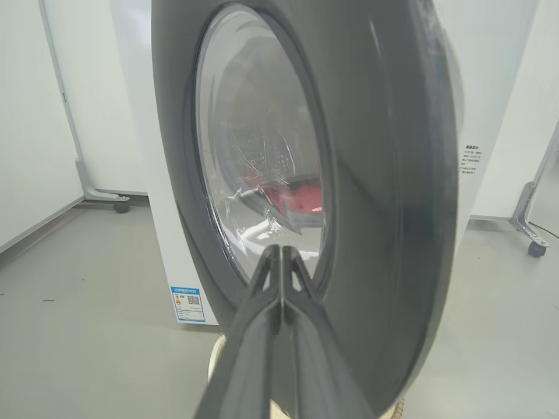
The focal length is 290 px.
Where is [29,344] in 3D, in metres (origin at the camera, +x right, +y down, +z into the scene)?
(-0.571, 0.307, 0.606)

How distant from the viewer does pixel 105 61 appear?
0.93 metres

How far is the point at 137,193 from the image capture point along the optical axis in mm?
1146

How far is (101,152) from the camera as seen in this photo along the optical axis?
107.8 centimetres

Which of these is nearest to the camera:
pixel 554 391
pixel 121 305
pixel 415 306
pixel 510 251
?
pixel 415 306

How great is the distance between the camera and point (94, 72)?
944 millimetres

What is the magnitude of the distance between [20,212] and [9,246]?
0.12m

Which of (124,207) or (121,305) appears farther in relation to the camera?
(124,207)

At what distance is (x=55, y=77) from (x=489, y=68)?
1.21 metres

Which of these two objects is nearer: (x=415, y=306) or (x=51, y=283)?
(x=415, y=306)

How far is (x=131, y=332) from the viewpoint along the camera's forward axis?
0.65m

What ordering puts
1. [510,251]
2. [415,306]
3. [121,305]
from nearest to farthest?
[415,306] < [121,305] < [510,251]

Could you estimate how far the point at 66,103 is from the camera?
1002 mm

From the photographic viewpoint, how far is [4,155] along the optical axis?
0.81 meters

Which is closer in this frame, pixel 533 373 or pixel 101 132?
pixel 533 373

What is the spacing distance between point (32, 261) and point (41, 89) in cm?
55.7

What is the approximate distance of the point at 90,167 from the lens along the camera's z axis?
111.2 centimetres

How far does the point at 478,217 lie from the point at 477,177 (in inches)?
31.37

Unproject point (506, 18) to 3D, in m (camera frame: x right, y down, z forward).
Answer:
(0.297, -0.251, 0.368)

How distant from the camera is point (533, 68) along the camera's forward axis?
0.82 metres

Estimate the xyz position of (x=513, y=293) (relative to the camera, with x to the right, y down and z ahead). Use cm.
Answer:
(65.7, 23.5, 77.3)

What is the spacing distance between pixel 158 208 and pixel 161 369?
339 mm

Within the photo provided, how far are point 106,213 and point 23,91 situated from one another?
496 millimetres
